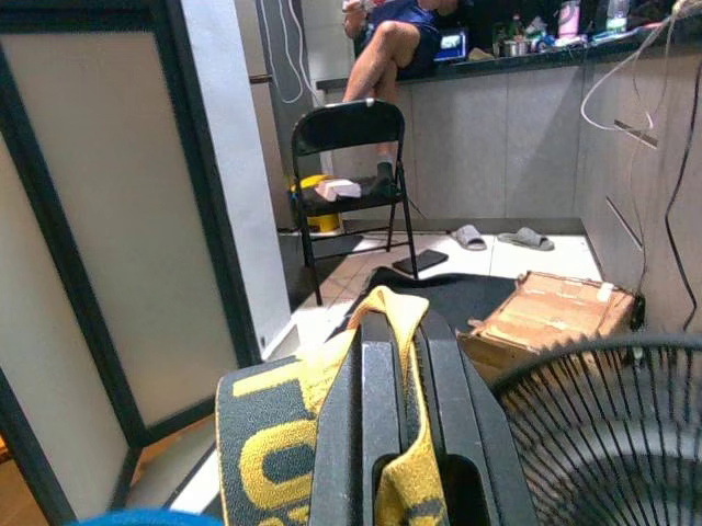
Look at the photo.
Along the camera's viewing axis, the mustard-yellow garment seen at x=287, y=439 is 10 cm out.
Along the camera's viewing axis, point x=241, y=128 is 111 cm out.
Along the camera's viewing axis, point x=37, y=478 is 69 cm out.
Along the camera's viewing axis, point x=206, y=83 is 99 cm out.
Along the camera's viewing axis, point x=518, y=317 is 104 cm out.
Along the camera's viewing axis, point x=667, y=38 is 84 cm out.
